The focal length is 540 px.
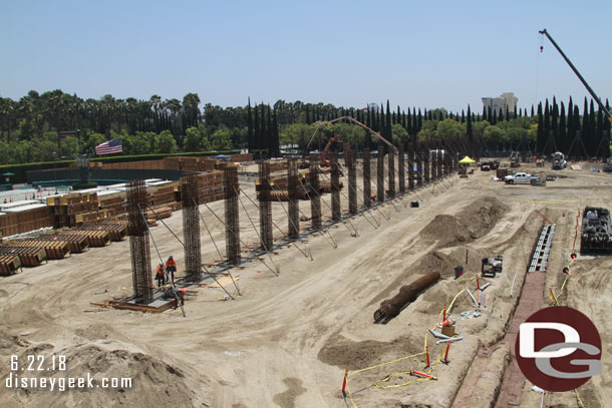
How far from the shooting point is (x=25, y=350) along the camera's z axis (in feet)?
47.8

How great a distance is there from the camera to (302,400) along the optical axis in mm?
13992

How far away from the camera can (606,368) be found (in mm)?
15438

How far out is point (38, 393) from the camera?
1259cm

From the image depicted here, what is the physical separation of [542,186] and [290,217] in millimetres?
40603

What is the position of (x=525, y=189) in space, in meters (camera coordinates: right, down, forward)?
(25.07, -1.61, 61.72)

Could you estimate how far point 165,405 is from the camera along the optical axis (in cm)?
1281

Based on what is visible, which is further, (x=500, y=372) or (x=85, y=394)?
(x=500, y=372)

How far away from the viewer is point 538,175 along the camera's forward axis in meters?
72.8

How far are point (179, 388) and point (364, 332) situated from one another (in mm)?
7136

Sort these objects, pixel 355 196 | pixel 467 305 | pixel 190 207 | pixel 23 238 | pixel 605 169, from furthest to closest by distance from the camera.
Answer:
pixel 605 169, pixel 355 196, pixel 23 238, pixel 190 207, pixel 467 305

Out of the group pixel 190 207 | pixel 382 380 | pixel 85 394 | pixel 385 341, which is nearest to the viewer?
pixel 85 394

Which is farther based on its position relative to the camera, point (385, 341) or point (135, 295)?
point (135, 295)

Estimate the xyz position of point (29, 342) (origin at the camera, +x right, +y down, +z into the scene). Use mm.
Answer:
(-8339, 4177, 16281)

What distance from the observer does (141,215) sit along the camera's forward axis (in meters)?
22.6

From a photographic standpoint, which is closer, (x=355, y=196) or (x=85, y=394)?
(x=85, y=394)

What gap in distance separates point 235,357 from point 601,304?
1448cm

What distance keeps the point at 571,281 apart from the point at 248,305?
47.5 feet

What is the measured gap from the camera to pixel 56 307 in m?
22.9

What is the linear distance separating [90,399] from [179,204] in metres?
37.9

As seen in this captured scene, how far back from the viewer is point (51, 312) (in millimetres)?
22312

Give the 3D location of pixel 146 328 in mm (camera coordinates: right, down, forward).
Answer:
(-5801, 4539, 19688)

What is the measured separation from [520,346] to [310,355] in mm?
9191
